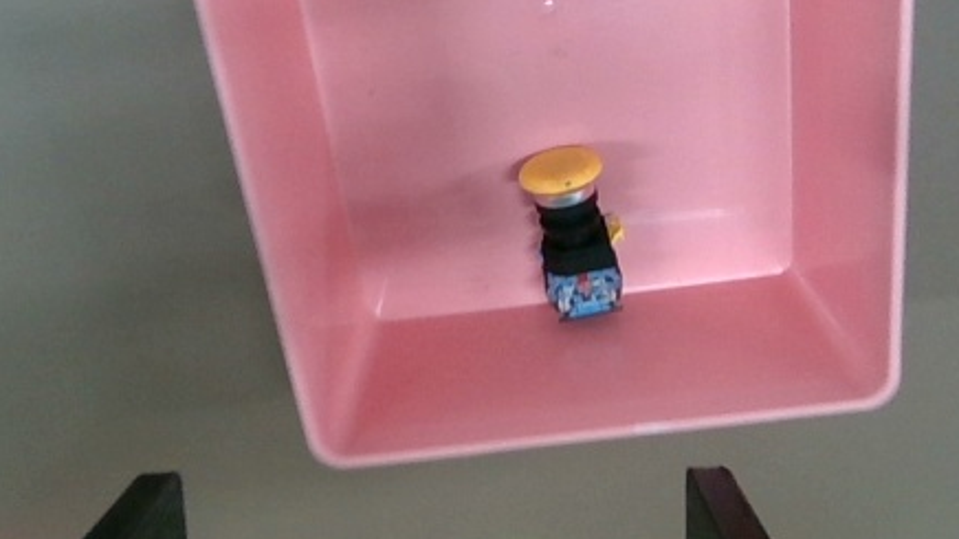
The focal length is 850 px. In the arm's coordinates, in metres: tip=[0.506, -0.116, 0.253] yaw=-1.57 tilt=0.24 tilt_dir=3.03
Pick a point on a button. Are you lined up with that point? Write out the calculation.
Button: at (572, 234)
Spot straight below the gripper: (479, 115)
Gap right in the image ≈ 0.044 m
Gap up in the image ≈ -0.051 m
Image right, in the arm's axes = (cos(yaw), sin(yaw)) = (cos(-1.57), sin(-1.57)) = (0.001, -1.000)
Image up, in the arm's axes = (-sin(yaw), cos(yaw)) = (1.000, 0.001)
Move = gap right * image right + gap up * image up = 0.044 * (0.001, -1.000) + (-0.051) * (1.000, 0.001) = (-0.051, -0.044) m
Goal = tip + move = (0.506, -0.116) + (-0.051, -0.044) = (0.455, -0.160) m
Distance to move = sqrt((-0.051)^2 + (-0.044)^2) = 0.067 m
Lined up (within 0.02 m)? 0.067 >= 0.02, so no
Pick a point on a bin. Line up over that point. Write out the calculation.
Bin: at (227, 86)
Spot straight below the gripper: (479, 115)
Gap right in the image ≈ -0.084 m
Gap up in the image ≈ 0.039 m
Image right, in the arm's axes = (cos(yaw), sin(yaw)) = (cos(-1.57), sin(-1.57)) = (0.001, -1.000)
Image up, in the arm's axes = (-sin(yaw), cos(yaw)) = (1.000, 0.001)
Move = gap right * image right + gap up * image up = -0.084 * (0.001, -1.000) + 0.039 * (1.000, 0.001) = (0.039, 0.084) m
Goal = tip + move = (0.506, -0.116) + (0.039, 0.084) = (0.545, -0.032) m
Distance to move = sqrt(0.039^2 + 0.084^2) = 0.093 m
Lined up already (within 0.02 m)? 0.093 >= 0.02, so no
